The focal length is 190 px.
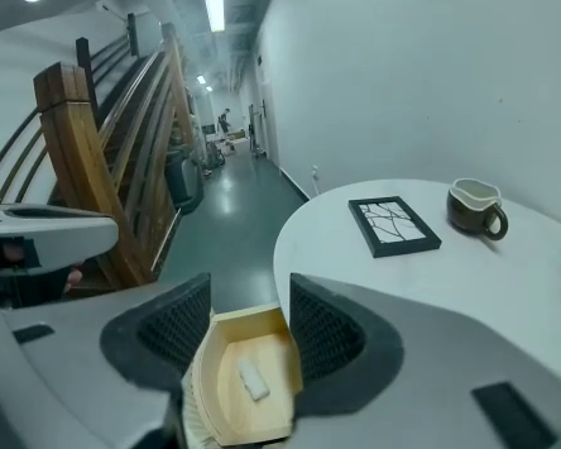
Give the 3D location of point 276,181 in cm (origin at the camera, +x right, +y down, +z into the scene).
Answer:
(-5.4, -58.4, 257.3)

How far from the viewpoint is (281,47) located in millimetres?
1422

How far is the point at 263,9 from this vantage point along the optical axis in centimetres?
144.2

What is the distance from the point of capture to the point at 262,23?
5.480 ft

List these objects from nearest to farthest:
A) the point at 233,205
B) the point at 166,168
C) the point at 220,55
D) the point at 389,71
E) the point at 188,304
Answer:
the point at 188,304 → the point at 389,71 → the point at 166,168 → the point at 233,205 → the point at 220,55

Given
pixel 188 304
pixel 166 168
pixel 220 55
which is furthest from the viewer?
pixel 220 55

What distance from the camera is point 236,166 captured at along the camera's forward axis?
11.039 feet

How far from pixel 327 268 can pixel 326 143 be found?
1.17 m

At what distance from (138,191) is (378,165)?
1.31 m

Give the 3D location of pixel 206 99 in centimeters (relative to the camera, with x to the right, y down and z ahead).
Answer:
(-155.7, -267.6, 333.1)

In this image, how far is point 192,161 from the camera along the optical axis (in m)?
1.96

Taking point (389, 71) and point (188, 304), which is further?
point (389, 71)

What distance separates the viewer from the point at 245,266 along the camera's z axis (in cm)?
132.2

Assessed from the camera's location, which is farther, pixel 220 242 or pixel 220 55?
pixel 220 55

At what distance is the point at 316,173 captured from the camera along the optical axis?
5.081 feet

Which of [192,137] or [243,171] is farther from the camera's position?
[243,171]

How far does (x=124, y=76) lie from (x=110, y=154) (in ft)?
10.79

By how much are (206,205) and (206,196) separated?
262 mm

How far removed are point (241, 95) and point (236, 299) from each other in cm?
410.2

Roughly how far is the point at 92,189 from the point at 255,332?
71.2 centimetres

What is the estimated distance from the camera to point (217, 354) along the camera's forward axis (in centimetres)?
35.6

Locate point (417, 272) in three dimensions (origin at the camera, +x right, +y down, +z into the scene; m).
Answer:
(0.186, 0.071, 0.242)

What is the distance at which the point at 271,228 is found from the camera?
1.68m
